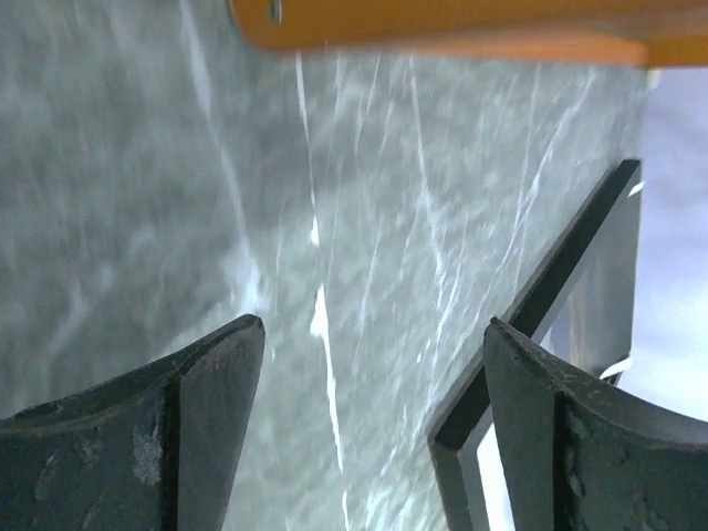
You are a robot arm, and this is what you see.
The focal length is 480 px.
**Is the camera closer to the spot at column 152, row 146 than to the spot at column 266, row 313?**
Yes

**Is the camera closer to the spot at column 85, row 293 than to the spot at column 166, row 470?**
No

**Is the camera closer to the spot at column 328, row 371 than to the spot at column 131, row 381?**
No

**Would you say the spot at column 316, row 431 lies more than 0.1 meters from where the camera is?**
Yes

